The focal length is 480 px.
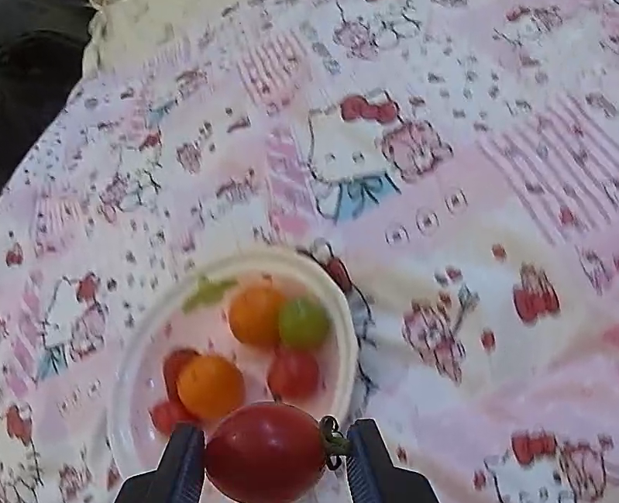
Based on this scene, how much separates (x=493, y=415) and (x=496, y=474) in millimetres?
36

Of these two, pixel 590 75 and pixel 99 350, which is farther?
pixel 99 350

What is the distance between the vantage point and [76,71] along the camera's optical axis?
41.32 inches

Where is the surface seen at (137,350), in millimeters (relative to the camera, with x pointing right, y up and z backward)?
(-138, -78, -359)

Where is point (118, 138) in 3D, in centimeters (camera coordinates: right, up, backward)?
(-26.3, 16.5, -62.3)

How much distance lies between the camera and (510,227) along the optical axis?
0.261 meters

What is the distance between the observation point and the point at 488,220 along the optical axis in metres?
0.272

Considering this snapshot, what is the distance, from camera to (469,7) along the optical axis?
0.405 m

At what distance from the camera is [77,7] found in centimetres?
122.2

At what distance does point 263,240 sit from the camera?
1.198 ft

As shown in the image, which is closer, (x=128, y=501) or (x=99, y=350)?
(x=128, y=501)

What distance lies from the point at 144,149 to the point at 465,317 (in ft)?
1.471

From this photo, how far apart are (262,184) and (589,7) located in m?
0.341

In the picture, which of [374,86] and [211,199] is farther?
[211,199]

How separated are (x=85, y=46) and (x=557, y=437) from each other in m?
1.274

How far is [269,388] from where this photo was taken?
28.9 centimetres

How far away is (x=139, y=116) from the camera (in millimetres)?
636

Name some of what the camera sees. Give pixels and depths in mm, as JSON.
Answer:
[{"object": "tomato", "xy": [266, 452], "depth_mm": 110}]
